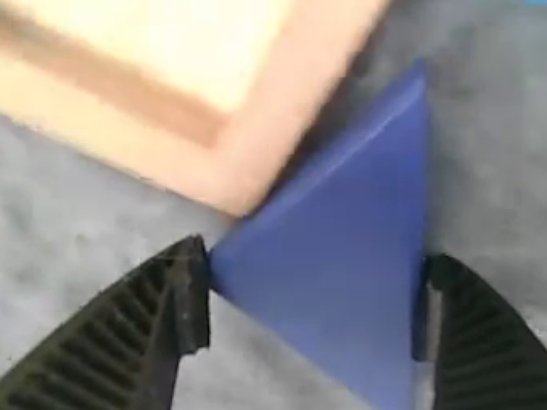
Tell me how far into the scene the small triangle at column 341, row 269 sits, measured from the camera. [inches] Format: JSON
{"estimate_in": 4.8}
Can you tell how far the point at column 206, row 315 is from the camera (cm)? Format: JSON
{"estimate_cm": 12.1}
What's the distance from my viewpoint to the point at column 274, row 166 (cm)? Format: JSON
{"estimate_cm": 11.2}
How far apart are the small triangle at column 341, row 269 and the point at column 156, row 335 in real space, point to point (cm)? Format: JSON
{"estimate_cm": 3.4}
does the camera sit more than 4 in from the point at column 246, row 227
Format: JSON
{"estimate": true}
